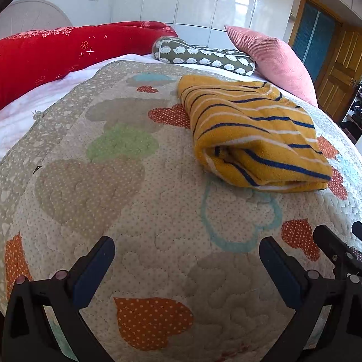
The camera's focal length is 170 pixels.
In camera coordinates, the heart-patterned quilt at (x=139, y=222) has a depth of 137 millimetres.
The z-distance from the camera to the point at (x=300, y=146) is 164 millimetres.
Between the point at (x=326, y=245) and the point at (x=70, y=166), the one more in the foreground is the point at (x=326, y=245).
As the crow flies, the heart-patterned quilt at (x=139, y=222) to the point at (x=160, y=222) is 18 millimetres.
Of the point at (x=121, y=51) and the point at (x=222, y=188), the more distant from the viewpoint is the point at (x=121, y=51).
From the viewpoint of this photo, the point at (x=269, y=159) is 138 millimetres away.
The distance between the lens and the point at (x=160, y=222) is 141 millimetres.
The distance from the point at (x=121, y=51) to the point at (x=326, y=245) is 796 millimetres.
